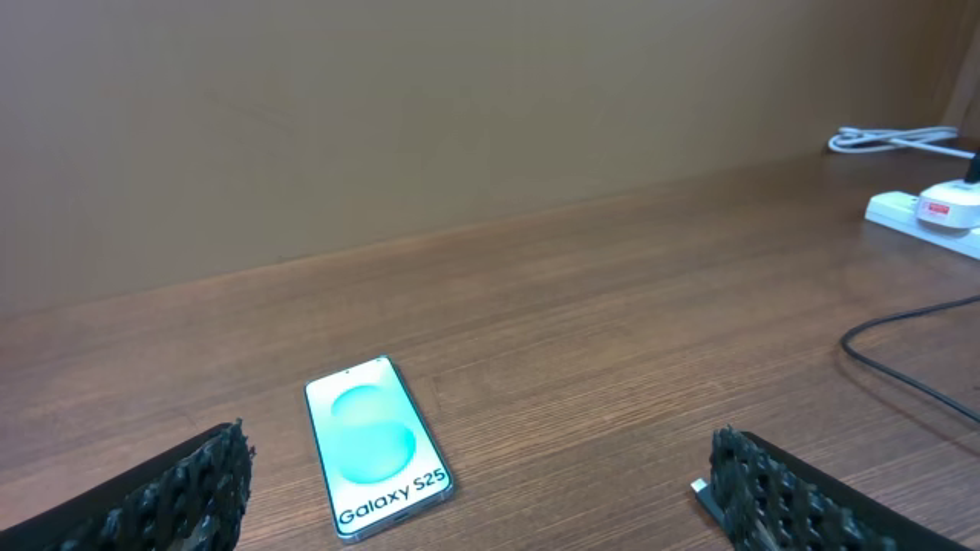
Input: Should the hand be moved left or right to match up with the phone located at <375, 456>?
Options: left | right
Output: left
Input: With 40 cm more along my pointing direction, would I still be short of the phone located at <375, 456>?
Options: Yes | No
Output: No
